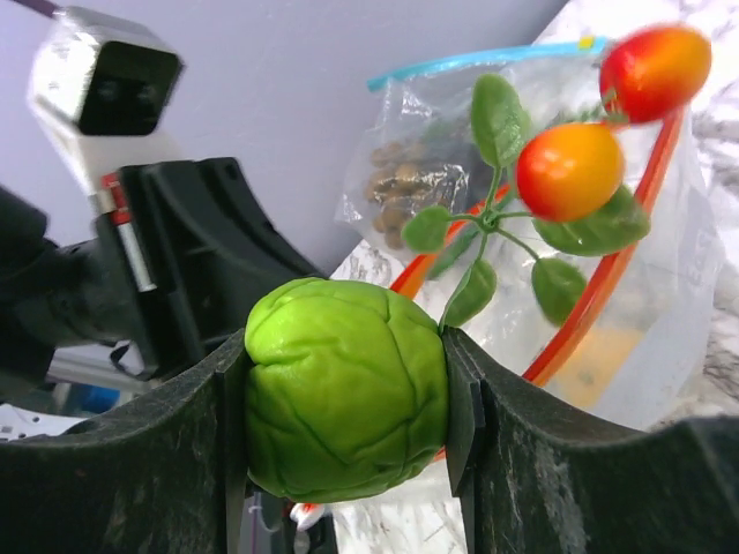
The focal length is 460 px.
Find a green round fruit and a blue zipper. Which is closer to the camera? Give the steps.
Green round fruit: pixel (348, 417), depth ~ 10.9 cm
Blue zipper: pixel (508, 54), depth ~ 46.9 cm
Compare the depths: 10.9 < 46.9
Answer: green round fruit
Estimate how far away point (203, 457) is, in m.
0.085
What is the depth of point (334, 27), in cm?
49.9
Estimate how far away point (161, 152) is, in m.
0.215
